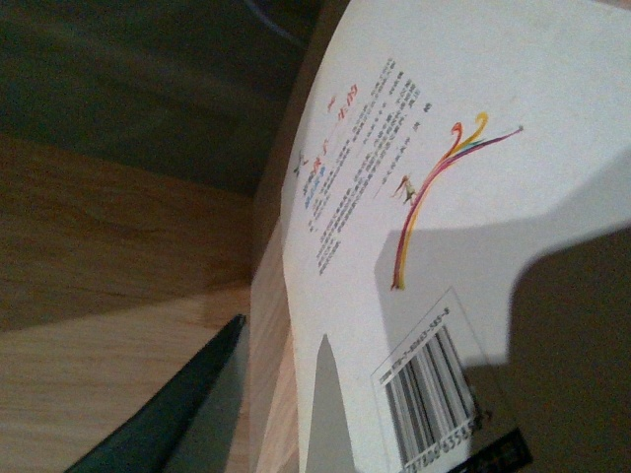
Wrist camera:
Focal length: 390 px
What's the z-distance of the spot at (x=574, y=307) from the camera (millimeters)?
~66 millimetres.

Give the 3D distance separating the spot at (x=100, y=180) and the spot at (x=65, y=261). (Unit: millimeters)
~111 millimetres.

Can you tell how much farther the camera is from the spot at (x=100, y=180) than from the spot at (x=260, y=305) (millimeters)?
~79 millimetres.

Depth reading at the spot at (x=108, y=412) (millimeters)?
~216 millimetres.

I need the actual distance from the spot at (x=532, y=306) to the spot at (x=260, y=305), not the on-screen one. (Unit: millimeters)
~230 millimetres.

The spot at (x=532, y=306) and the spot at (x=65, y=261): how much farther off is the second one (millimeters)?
~210 millimetres.

